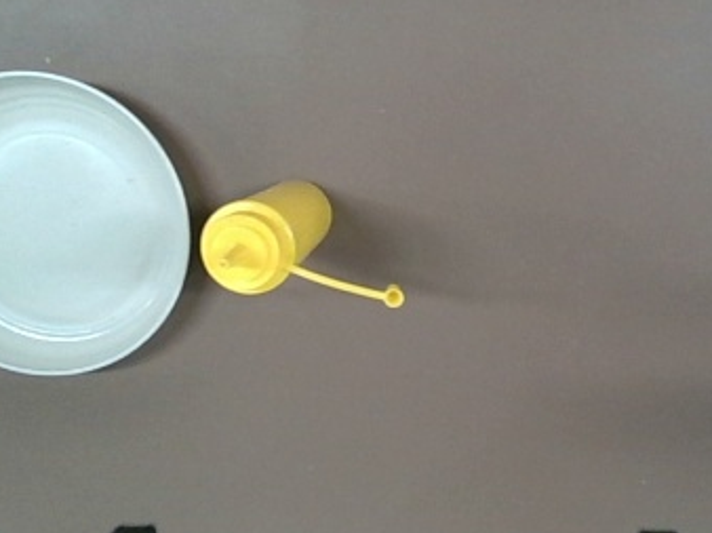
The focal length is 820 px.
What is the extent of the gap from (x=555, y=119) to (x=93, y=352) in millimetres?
346

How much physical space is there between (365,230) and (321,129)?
2.85 inches

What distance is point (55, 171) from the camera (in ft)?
1.85

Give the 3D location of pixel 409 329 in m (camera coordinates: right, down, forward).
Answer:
(0.038, 0.043, 0.558)

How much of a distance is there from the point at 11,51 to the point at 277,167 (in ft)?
0.61

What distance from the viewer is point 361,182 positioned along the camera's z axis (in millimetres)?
543

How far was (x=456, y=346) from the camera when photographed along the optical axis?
55.6cm

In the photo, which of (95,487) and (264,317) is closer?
(264,317)

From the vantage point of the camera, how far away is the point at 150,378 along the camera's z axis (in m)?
0.59

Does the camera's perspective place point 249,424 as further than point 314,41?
Yes

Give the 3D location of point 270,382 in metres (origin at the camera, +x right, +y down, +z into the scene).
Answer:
(-0.058, 0.080, 0.580)

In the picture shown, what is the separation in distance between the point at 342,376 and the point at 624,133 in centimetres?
25.1

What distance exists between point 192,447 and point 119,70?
0.26 meters

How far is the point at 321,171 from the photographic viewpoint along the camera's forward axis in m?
0.55

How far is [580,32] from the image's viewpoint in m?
0.51

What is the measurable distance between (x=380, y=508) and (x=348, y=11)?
34.4 centimetres

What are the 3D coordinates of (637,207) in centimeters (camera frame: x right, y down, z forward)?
(18.6, -3.9, 52.2)

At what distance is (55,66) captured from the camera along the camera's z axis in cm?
55.5

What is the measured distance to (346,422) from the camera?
578mm

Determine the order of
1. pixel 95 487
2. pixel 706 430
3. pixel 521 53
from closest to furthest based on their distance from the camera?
pixel 521 53, pixel 706 430, pixel 95 487

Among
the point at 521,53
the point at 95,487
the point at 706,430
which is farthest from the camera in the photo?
the point at 95,487

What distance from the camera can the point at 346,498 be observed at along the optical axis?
1.936 ft
